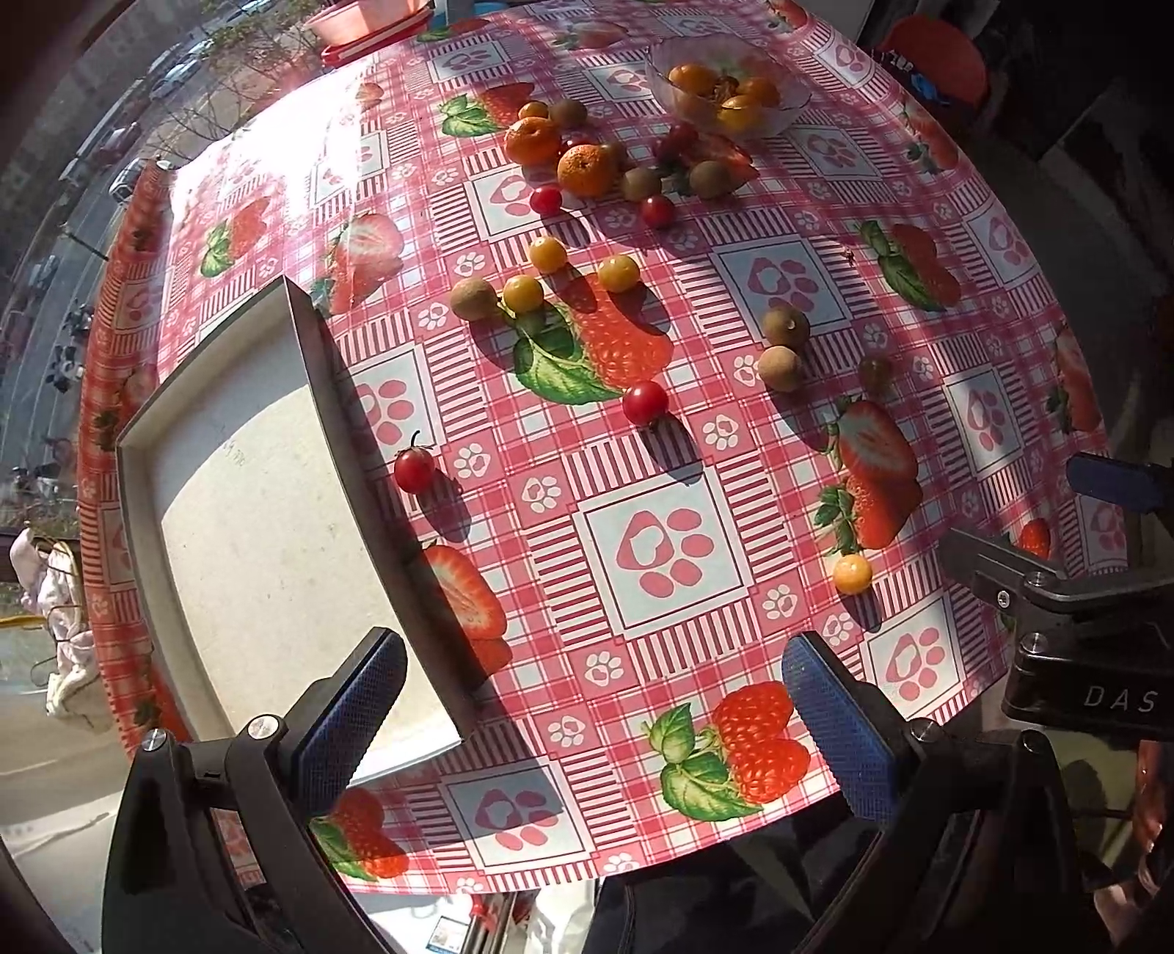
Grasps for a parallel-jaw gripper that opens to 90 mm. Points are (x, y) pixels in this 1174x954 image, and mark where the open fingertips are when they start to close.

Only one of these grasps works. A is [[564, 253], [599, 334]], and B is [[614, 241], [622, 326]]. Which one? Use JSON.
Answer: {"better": "B", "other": "misses"}

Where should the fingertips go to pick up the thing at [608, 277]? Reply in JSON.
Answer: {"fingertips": [[579, 280], [657, 283]]}

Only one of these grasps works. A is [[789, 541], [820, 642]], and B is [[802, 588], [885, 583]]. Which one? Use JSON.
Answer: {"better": "B", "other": "misses"}

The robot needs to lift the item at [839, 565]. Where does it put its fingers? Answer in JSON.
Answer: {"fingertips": [[841, 613], [850, 534]]}

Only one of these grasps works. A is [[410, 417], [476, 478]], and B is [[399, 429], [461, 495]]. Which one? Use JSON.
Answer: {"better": "B", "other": "slips"}

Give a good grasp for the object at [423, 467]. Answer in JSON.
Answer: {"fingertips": [[403, 429], [446, 513]]}

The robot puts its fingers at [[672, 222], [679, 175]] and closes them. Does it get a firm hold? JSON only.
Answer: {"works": false, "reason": "slips"}

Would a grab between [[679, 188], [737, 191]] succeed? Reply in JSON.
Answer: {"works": true}

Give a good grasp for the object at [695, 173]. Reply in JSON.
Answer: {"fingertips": [[673, 178], [743, 199]]}

